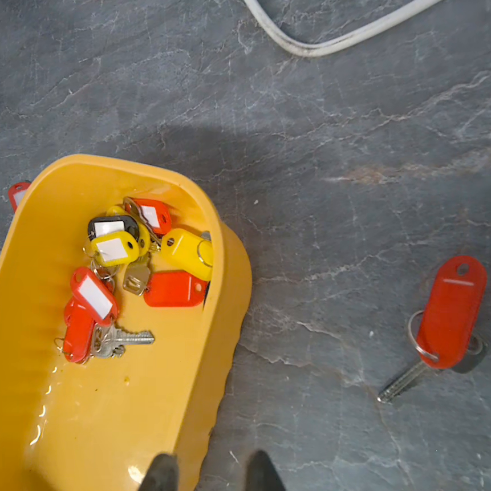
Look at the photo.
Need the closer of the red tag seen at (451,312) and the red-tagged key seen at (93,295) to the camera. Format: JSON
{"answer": "red tag"}
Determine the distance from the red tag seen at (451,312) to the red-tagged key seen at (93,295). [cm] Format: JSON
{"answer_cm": 22}
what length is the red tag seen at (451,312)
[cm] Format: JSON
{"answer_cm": 5}
